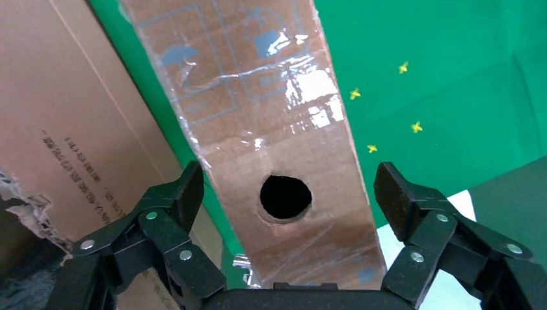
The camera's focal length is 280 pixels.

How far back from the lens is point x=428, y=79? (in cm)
Looks like 33.9 cm.
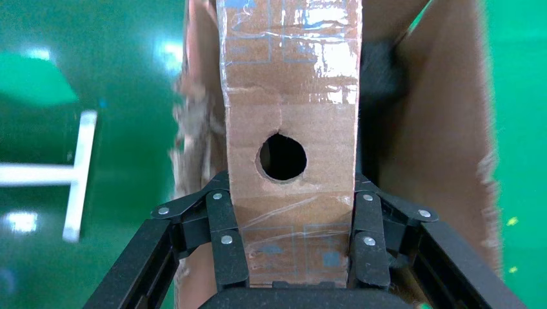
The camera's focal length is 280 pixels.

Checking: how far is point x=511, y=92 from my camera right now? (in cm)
The camera is 41.1 cm from point x=511, y=92.
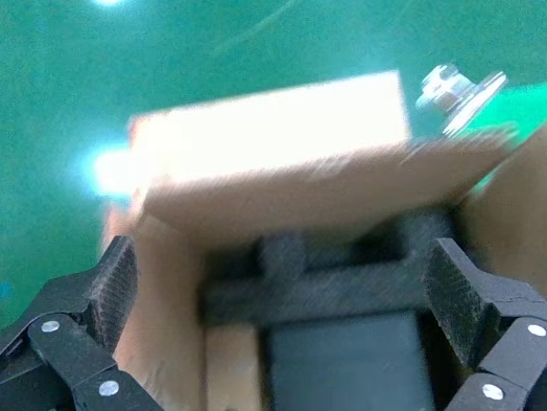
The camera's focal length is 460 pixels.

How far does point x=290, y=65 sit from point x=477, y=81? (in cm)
Somewhere around 18.1 cm.
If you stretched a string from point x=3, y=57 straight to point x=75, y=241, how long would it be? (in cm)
roughly 22.5 cm
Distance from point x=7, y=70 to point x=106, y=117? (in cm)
Best guess: 12.9 cm.
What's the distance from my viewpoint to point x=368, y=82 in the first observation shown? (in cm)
About 32.9 cm.
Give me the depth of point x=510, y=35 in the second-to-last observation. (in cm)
Roughly 40.7 cm from the viewpoint.
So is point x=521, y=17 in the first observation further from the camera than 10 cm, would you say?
Yes
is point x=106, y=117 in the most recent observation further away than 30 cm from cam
Yes
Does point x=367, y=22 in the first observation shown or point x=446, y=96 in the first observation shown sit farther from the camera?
I'd go with point x=446, y=96 in the first observation shown.
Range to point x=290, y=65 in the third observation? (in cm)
Maybe 46.4 cm.
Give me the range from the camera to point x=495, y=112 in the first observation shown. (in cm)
37.1 cm, roughly.
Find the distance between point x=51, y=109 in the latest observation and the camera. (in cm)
Maybe 47.6 cm.
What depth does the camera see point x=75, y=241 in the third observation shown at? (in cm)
Somewhere near 44.7 cm.
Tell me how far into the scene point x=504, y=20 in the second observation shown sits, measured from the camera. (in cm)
40.7 cm.
